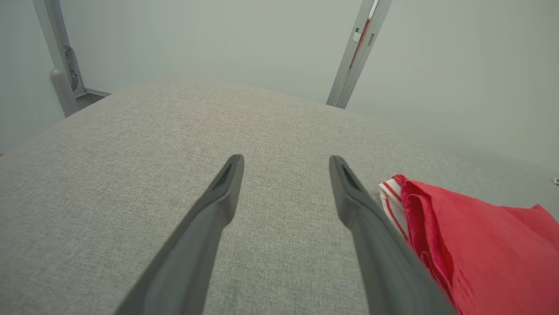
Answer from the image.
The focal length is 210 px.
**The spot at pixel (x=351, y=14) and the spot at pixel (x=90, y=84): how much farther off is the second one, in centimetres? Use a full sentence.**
The range offset of the spot at pixel (x=90, y=84) beyond the spot at pixel (x=351, y=14) is 23.5 cm.

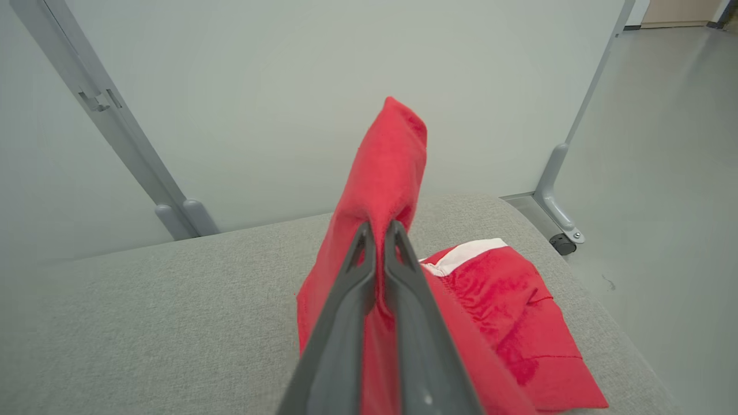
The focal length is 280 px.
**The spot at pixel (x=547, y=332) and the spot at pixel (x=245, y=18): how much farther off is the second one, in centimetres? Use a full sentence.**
The range offset of the spot at pixel (x=245, y=18) beyond the spot at pixel (x=547, y=332) is 20.7 cm.

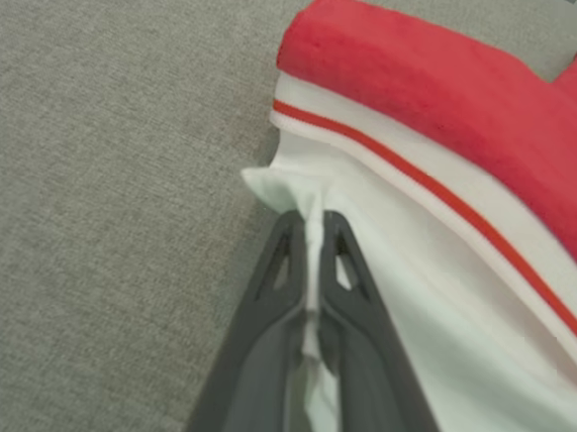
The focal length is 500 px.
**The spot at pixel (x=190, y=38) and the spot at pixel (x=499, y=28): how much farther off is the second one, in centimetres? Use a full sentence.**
The range offset of the spot at pixel (x=499, y=28) beyond the spot at pixel (x=190, y=38) is 8.2 cm.

